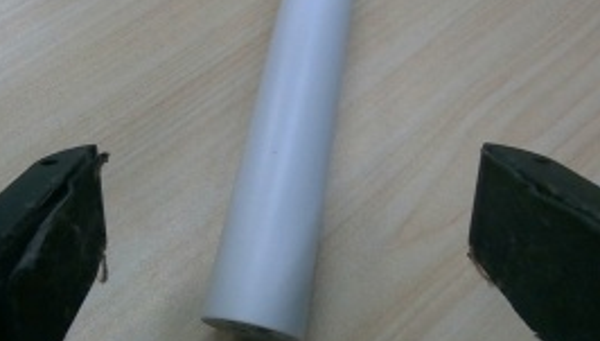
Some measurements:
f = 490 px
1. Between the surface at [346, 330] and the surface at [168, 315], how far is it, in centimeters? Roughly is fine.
My estimate is 5cm.
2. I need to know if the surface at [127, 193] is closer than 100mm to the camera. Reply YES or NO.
NO.
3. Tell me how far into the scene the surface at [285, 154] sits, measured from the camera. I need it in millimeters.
It's about 135mm away.
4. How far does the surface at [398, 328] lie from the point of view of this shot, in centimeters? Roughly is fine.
Somewhere near 14cm.
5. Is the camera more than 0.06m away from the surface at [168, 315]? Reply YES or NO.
YES.
